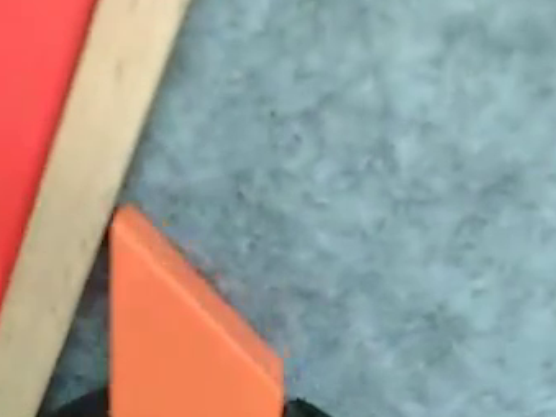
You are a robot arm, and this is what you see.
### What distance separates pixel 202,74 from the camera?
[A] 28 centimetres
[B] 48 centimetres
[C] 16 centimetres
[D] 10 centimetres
[D] 10 centimetres

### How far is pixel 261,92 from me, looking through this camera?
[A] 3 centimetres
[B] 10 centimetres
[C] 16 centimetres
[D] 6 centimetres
[B] 10 centimetres

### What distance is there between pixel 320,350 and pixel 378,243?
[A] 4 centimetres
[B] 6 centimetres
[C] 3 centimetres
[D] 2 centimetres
[D] 2 centimetres

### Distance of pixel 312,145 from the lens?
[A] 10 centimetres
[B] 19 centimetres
[A] 10 centimetres

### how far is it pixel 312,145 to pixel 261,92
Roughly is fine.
1 centimetre

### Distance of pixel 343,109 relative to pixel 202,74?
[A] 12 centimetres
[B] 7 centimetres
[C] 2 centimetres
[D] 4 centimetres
[C] 2 centimetres

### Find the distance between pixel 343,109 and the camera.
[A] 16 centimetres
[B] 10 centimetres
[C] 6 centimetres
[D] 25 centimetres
[B] 10 centimetres

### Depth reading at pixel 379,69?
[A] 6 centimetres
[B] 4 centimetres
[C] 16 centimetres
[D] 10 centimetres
[D] 10 centimetres

